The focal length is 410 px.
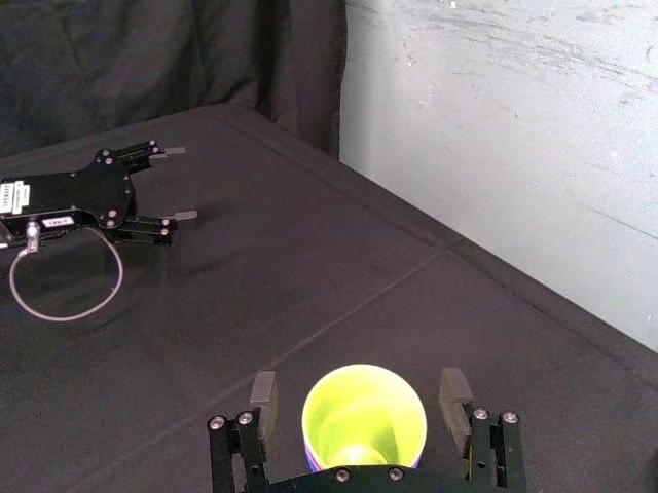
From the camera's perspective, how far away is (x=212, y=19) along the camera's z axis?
27.02 inches

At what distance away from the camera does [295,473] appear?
286 millimetres

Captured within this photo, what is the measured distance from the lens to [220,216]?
52.2 centimetres

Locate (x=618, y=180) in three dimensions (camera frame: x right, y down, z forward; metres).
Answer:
(0.399, -0.102, 0.561)

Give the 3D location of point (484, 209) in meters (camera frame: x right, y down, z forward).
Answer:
(0.292, -0.085, 0.778)

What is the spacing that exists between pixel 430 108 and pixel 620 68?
333 mm

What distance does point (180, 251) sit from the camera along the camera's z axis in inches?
18.51

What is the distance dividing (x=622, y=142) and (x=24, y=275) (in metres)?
0.753

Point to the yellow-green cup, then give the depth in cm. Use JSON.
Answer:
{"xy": [362, 419], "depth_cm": 26.1}

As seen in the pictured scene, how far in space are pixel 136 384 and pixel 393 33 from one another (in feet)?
2.481

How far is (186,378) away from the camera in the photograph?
34.4 centimetres

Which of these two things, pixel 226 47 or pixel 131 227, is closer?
pixel 131 227

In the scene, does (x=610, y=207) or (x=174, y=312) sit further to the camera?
(x=610, y=207)

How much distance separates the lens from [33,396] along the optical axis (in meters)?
0.331

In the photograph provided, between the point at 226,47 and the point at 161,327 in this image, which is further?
the point at 226,47

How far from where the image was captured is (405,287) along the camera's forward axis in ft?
1.393

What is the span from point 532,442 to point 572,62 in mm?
507

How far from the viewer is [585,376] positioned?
34.2cm
